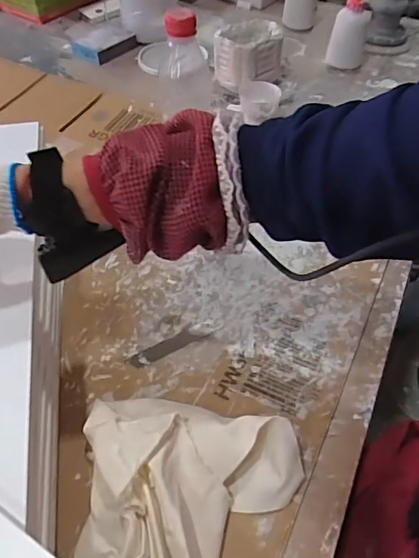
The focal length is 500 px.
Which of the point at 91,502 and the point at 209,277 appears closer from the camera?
the point at 91,502

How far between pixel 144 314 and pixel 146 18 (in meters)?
0.639

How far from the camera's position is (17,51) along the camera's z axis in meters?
0.957

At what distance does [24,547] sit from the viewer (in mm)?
295

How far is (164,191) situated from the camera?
13.50 inches

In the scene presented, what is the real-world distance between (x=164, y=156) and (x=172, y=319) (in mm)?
225

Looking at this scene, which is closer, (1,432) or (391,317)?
(1,432)

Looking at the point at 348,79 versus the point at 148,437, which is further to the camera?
the point at 348,79

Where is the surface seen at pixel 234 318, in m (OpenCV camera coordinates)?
(0.027, 0.041, 0.526)

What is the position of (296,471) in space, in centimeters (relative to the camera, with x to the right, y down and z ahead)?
(7.1, 15.5, 40.4)

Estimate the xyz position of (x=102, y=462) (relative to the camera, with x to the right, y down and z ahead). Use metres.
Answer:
(-0.082, 0.141, 0.392)

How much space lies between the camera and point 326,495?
41.8cm

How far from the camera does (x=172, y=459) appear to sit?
15.46 inches

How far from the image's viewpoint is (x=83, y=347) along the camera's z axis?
50.3cm

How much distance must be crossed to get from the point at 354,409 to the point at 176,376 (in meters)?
0.171

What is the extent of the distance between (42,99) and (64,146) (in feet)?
0.413

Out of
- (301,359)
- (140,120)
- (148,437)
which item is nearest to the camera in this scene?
(148,437)

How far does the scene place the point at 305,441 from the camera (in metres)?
0.441

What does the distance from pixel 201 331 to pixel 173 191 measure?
0.206 m

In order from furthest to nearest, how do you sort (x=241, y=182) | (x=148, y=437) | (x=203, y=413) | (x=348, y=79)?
(x=348, y=79) → (x=203, y=413) → (x=148, y=437) → (x=241, y=182)

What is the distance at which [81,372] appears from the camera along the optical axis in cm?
48.5

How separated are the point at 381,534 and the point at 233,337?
215mm

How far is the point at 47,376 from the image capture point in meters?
0.435
